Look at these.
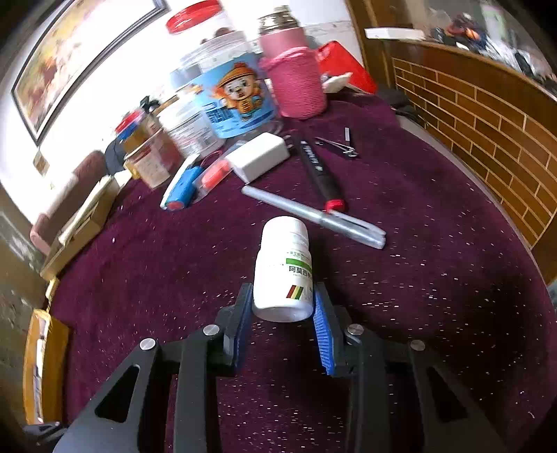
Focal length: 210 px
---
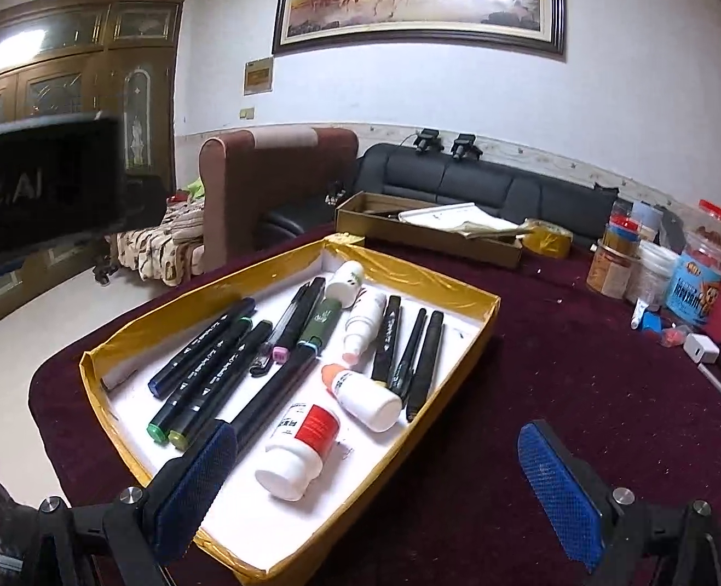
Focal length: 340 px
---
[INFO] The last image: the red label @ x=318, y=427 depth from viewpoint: 17 centimeters.
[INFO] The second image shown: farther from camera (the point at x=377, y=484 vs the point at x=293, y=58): The point at x=293, y=58.
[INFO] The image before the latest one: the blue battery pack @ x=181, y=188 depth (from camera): 24 centimeters.
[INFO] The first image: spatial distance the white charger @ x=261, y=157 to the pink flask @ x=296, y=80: 14 centimeters.
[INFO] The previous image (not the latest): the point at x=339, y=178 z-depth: 18 centimeters.
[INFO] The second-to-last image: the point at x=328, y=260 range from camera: 14 centimeters.
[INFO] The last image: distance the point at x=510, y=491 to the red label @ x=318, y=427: 13 centimeters.
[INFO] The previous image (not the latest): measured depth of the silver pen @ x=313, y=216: 16 centimeters.
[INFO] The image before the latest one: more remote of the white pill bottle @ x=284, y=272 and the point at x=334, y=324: The white pill bottle @ x=284, y=272.
